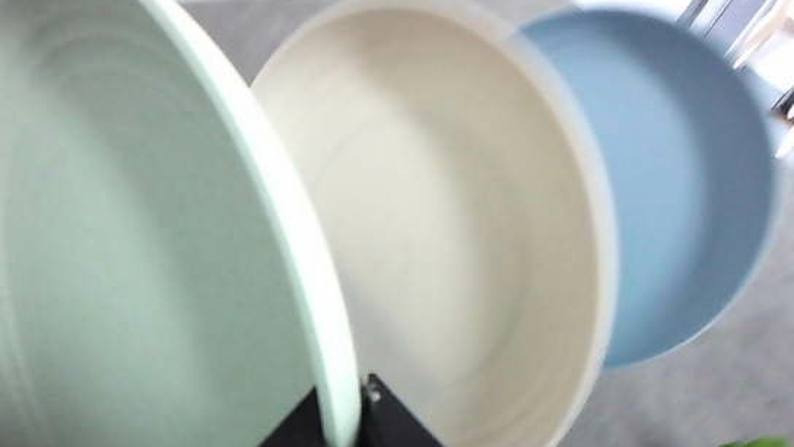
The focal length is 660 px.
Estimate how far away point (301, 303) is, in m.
0.100
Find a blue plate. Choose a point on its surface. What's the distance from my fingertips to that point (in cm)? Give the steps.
Where the fingertips would meet: at (349, 397), depth ≈ 13.3 cm
Blue plate: at (677, 123), depth ≈ 35.9 cm
Forward = object depth - fingertip depth = 35.9 - 13.3 = 22.6 cm
Right of the fingertips ≈ 17.7 cm
Down from the fingertips ≈ -10.3 cm
Total distance = sqrt(forward^2 + right^2 + down^2) = sqrt(22.6^2 + 17.7^2 + (-10.3)^2) = 30.5 cm
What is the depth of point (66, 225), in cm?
19.3
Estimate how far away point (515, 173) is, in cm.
23.6
